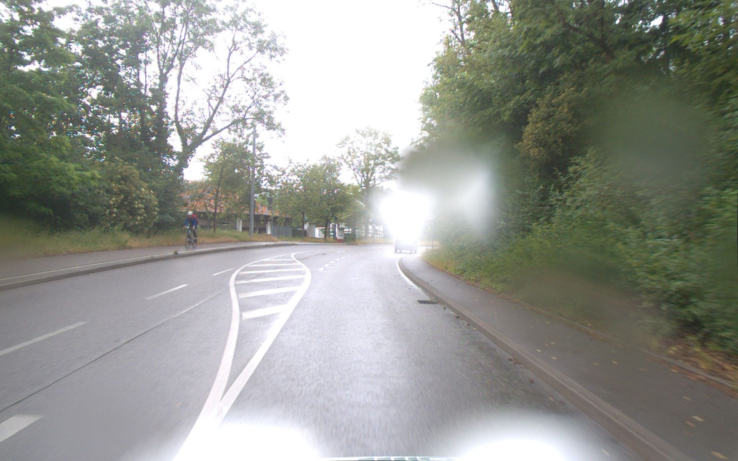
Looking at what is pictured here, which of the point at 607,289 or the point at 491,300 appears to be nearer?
the point at 607,289

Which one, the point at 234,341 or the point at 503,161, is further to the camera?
the point at 503,161

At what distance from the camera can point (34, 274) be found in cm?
1484

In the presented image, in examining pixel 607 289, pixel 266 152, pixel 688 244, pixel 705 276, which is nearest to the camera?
pixel 705 276

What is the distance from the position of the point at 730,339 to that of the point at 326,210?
59.1 m

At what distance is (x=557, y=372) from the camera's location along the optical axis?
21.0 feet

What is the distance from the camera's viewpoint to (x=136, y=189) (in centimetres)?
3035

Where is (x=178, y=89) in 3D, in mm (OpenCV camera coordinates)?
(-12726, -8513, 40302)

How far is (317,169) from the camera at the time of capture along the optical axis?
63.0 m

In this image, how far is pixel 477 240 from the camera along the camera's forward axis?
2034cm

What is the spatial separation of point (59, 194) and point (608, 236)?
1949 centimetres

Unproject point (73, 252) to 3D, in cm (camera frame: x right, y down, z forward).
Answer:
(-1093, 90, 2249)

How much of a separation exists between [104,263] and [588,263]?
14.7m

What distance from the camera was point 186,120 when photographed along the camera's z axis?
42.8m

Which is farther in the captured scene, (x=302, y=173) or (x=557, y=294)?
(x=302, y=173)

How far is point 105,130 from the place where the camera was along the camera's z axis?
39690 millimetres

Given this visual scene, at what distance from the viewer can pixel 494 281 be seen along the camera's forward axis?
625 inches

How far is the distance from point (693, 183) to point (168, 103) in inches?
1438

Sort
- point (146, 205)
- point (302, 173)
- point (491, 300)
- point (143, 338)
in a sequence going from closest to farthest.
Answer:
point (143, 338) < point (491, 300) < point (146, 205) < point (302, 173)

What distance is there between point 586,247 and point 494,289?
475 centimetres

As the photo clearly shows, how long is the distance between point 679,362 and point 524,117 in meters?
10.9

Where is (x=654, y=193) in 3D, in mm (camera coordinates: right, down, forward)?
(3346, -380, 7438)

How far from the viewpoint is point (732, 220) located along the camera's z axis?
6.99 meters
